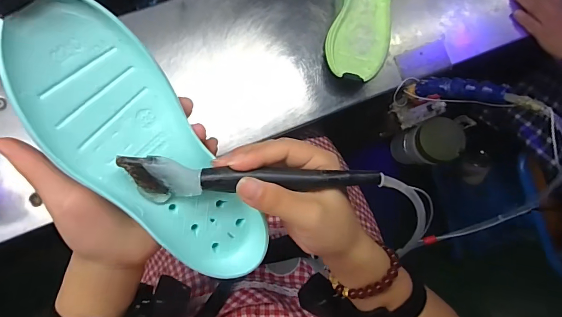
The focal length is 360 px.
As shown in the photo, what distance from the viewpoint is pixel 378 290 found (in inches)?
11.16

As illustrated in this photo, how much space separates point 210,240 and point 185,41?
0.34 metres

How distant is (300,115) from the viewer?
0.53 meters

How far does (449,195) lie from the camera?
1.20 meters

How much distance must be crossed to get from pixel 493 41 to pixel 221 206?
0.56 metres

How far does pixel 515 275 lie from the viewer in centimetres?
126.6

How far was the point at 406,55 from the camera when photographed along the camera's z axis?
55.9cm

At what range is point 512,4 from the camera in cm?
59.9

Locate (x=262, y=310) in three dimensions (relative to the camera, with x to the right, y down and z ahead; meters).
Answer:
(-0.019, 0.158, 0.370)

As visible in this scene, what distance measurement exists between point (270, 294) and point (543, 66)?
0.83m

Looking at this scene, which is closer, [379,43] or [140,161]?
[140,161]

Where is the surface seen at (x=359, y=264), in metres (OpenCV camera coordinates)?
(0.059, 0.080, 0.269)

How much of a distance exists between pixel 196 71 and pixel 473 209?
1.01 meters

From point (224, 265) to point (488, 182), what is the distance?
1065 mm

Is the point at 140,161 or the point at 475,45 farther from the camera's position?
the point at 475,45

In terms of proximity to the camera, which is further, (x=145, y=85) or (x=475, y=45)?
(x=475, y=45)

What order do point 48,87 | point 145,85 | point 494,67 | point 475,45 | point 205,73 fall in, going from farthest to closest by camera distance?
point 494,67 → point 475,45 → point 205,73 → point 145,85 → point 48,87

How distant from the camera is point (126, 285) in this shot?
0.27m

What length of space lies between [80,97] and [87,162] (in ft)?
0.14

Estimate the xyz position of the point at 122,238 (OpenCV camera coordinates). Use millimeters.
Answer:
(-112, 56, 249)

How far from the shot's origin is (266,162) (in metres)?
0.24

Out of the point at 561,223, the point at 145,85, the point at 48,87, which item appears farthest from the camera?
the point at 561,223

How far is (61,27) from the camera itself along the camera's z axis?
0.21 m
